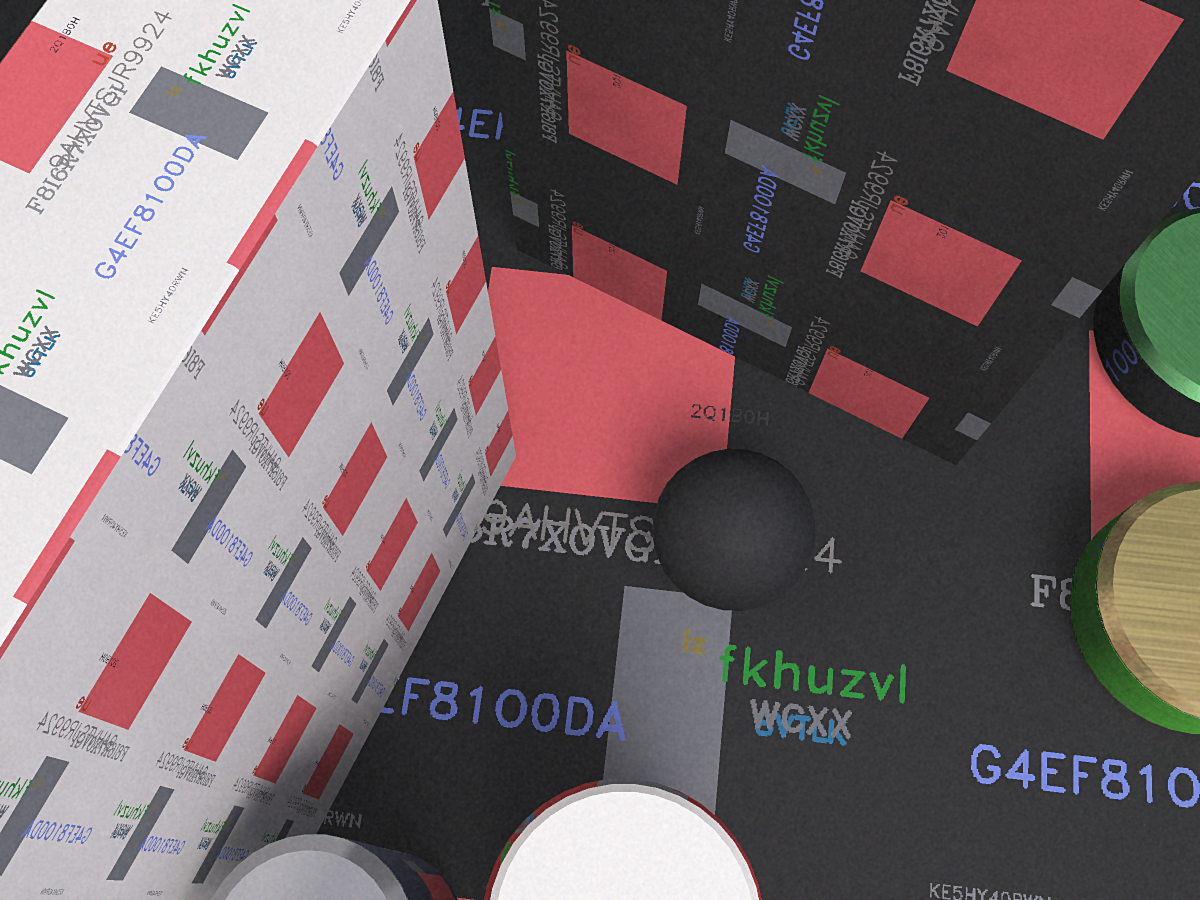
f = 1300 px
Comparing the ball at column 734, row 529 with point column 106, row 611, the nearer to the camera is point column 106, row 611.
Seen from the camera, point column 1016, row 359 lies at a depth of 0.404 m.
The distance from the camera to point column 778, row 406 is 0.501 m.
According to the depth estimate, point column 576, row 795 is 0.314 m from the camera.
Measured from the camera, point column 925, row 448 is 0.493 m away.
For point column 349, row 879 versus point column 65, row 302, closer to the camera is point column 65, row 302.
